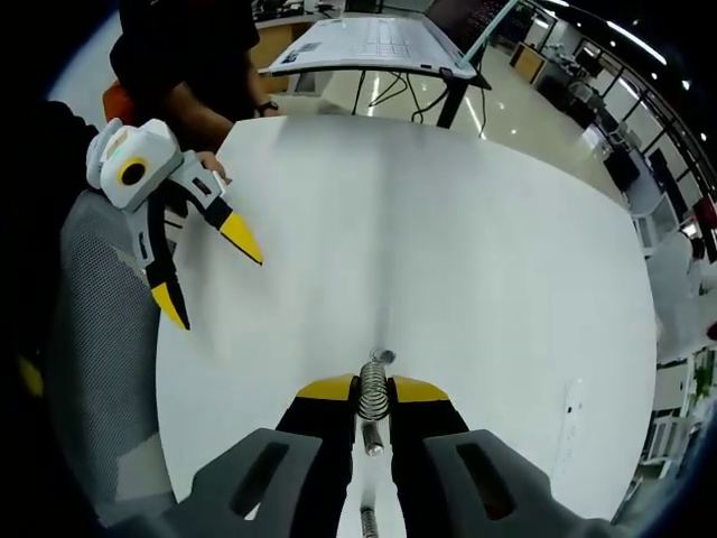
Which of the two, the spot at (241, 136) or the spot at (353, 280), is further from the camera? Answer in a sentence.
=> Depth comparison of the spot at (241, 136) and the spot at (353, 280): the farther is the spot at (241, 136).
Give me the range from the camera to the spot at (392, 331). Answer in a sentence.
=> The spot at (392, 331) appears at a camera distance of 23.9 cm.
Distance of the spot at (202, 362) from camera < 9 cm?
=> No
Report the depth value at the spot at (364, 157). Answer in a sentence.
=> Looking through the camera, the spot at (364, 157) is about 31.4 cm away.
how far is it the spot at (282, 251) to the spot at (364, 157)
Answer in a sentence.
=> distance from the spot at (282, 251) to the spot at (364, 157) is roughly 17.9 cm
